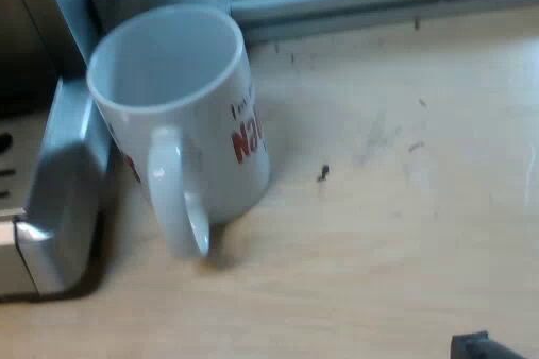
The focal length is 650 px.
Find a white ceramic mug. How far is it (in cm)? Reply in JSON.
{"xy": [181, 123], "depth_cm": 31.0}
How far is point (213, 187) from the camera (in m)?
0.349
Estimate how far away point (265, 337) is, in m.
0.328
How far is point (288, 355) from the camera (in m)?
0.319
